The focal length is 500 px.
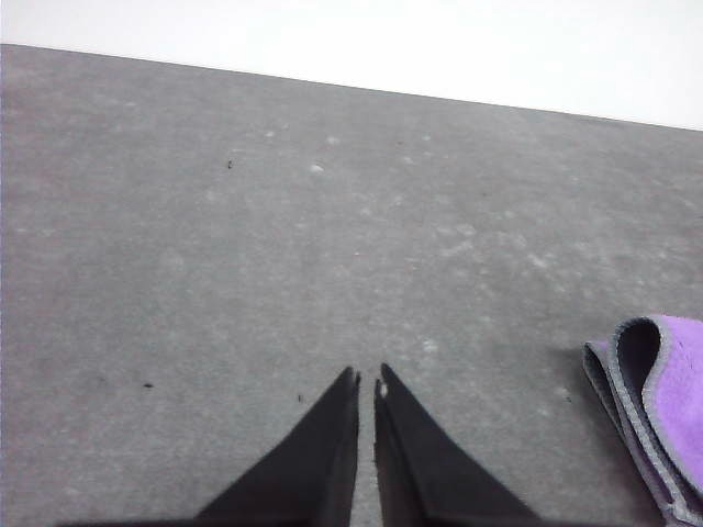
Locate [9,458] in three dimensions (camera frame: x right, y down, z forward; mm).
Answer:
(-146, 81, 205)

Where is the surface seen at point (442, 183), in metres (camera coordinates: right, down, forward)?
(0.075, -0.077, 0.488)

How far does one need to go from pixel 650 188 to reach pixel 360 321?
0.423 meters

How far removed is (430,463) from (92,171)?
409 mm

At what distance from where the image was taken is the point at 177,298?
0.299 m

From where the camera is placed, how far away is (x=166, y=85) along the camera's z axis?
1.942ft

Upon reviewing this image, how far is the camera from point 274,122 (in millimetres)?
550

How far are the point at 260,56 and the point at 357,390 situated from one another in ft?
2.129

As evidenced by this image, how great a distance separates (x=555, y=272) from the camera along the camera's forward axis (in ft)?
1.271

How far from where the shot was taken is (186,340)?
27.2 centimetres

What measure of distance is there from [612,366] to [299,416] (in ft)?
0.552

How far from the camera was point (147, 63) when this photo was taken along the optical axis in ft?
2.131

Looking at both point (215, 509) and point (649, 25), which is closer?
point (215, 509)

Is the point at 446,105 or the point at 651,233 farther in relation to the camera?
the point at 446,105

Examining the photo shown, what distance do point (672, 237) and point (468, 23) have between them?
1.252 feet

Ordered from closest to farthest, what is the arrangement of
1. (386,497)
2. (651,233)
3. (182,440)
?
(386,497) < (182,440) < (651,233)

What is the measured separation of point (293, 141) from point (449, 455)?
1.540ft

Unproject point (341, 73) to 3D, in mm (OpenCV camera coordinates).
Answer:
(-34, -261, 688)

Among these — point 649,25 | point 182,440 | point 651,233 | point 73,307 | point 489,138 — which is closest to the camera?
point 182,440

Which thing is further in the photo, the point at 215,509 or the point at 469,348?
the point at 469,348

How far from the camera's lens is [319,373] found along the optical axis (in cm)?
26.8

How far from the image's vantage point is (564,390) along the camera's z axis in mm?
286

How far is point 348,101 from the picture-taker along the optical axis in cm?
64.9
